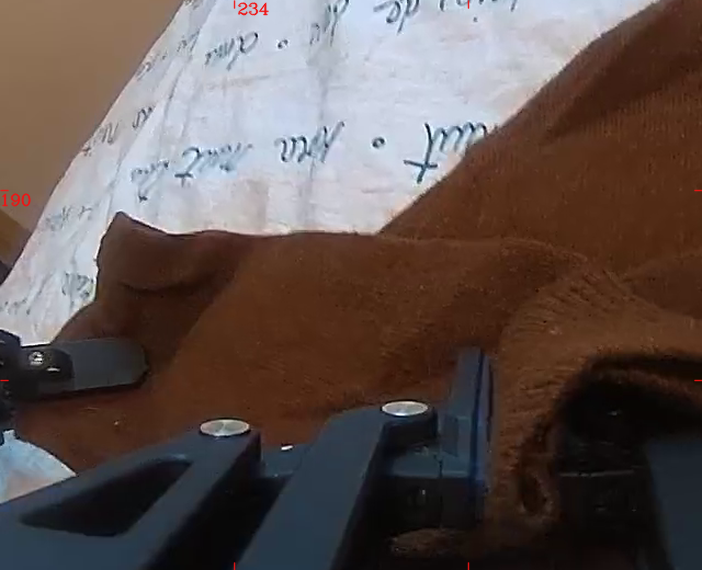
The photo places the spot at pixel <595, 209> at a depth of 0.19 m.
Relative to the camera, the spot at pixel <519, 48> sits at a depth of 0.25 m.
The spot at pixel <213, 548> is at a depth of 0.08 m.
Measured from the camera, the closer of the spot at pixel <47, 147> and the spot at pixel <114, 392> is the spot at pixel <114, 392>.
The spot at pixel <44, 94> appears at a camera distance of 0.88 m.
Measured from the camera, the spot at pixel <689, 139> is 0.18 m away.
